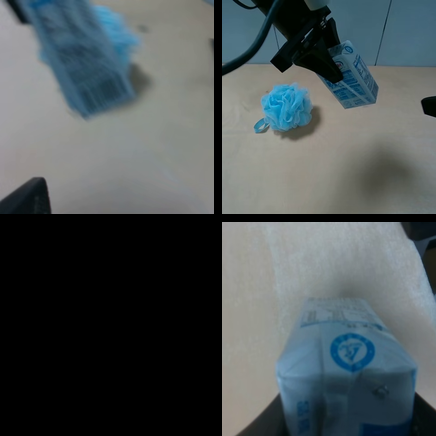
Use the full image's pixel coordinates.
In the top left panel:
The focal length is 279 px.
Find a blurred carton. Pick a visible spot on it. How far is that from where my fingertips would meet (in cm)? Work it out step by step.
Where the fingertips would meet: pixel (158, 184), depth: about 12.0 cm
Blurred carton: pixel (83, 60), depth: about 16.9 cm
Ahead = object depth - fingertip depth = 16.9 - 12.0 = 4.9 cm
Right of the fingertips: about -4.3 cm
Down from the fingertips: about -6.3 cm
Straight-line distance = sqrt(ahead^2 + right^2 + down^2) = sqrt(4.9^2 + (-4.3)^2 + (-6.3)^2) = 9.1 cm
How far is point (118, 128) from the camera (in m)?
0.448
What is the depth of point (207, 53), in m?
0.550
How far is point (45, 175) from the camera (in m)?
0.397
